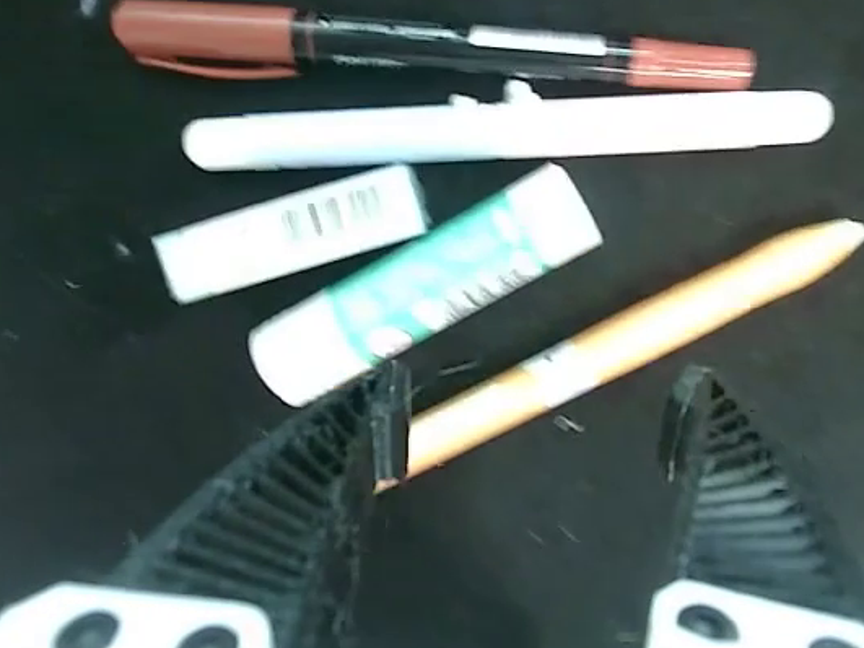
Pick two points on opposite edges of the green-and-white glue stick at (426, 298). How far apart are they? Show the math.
Actual span ≈ 2.2 cm
Edge pixels: (399, 247), (443, 329)
Apparent span = sqrt((443 - 399)^2 + (329 - 247)^2) = 93 px
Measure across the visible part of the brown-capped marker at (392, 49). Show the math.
Actual span ≈ 14.6 cm
Edge pixels: (113, 33), (753, 70)
Apparent span = sqrt((753 - 113)^2 + (70 - 33)^2) = 641 px
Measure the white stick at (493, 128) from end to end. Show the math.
Actual span ≈ 14.9 cm
Edge pixels: (184, 141), (831, 115)
Apparent span = sqrt((831 - 184)^2 + (141 - 115)^2) = 648 px
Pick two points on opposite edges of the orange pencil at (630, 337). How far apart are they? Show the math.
Actual span ≈ 1.4 cm
Edge pixels: (618, 313), (644, 366)
Apparent span = sqrt((644 - 618)^2 + (366 - 313)^2) = 59 px
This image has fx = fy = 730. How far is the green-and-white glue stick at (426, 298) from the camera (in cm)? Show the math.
Depth = focal length * actual span / apparent span = 730 * 2.2 / 93 = 17.3 cm
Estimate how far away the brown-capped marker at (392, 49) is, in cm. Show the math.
Depth = focal length * actual span / apparent span = 730 * 14.6 / 641 = 16.6 cm
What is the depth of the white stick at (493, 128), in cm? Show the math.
Depth = focal length * actual span / apparent span = 730 * 14.9 / 648 = 16.8 cm
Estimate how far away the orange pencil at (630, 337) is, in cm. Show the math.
Depth = focal length * actual span / apparent span = 730 * 1.4 / 59 = 17.3 cm
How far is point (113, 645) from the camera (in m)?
0.071
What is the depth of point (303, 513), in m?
0.097
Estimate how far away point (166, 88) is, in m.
0.180
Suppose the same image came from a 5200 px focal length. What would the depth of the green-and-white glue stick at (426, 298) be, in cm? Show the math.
Depth = focal length * actual span / apparent span = 5200 * 2.2 / 93 = 123.0 cm
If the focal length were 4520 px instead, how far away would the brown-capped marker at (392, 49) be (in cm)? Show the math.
Depth = focal length * actual span / apparent span = 4520 * 14.6 / 641 = 103.0 cm
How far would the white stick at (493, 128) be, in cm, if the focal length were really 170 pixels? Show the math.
Depth = focal length * actual span / apparent span = 170 * 14.9 / 648 = 3.9 cm
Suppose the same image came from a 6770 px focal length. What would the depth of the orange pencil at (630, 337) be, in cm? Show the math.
Depth = focal length * actual span / apparent span = 6770 * 1.4 / 59 = 160.6 cm
